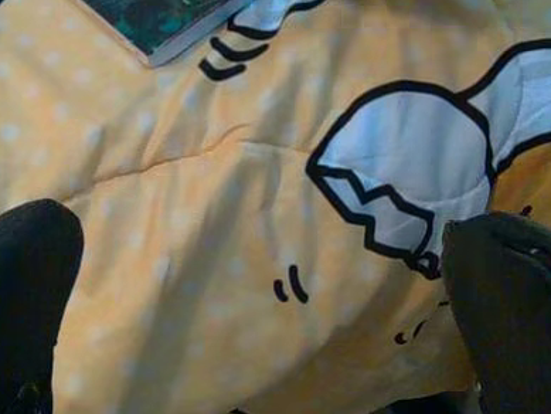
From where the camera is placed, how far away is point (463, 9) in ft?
1.122

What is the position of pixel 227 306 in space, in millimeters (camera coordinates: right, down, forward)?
(-27, 55, 323)

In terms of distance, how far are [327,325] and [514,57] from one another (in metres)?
0.184

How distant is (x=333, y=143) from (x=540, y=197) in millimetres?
137

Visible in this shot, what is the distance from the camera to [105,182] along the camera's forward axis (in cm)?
30.5

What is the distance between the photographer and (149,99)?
12.45 inches

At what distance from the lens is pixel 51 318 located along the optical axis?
0.285 ft

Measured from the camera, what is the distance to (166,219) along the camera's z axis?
30.4cm

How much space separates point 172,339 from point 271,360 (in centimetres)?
6.4

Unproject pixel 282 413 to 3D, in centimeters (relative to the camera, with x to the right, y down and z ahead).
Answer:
(0.5, 16.9, 48.3)

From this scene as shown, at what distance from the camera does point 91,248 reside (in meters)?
0.301

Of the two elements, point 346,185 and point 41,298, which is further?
point 346,185

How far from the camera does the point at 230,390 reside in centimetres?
34.5

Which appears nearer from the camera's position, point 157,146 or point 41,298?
point 41,298

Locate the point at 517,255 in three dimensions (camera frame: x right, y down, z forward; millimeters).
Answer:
(34, 7, 86)

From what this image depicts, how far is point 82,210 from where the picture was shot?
0.301 m

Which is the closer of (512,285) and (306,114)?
(512,285)

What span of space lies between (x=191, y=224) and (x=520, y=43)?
0.211 metres

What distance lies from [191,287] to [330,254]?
79mm

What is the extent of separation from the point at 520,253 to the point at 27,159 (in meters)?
0.277

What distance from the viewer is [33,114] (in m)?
0.312
